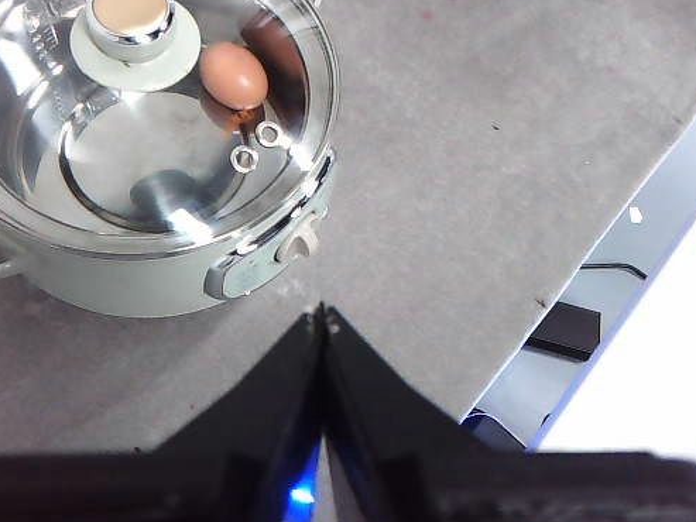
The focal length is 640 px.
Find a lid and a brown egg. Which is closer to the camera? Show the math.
Lid: pixel (130, 79), depth ≈ 35.7 cm
Brown egg: pixel (233, 75), depth ≈ 44.4 cm
Compare the depths: 35.7 < 44.4
Closer: lid
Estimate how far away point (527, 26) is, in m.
0.64
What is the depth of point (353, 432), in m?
0.09
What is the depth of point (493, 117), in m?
0.58
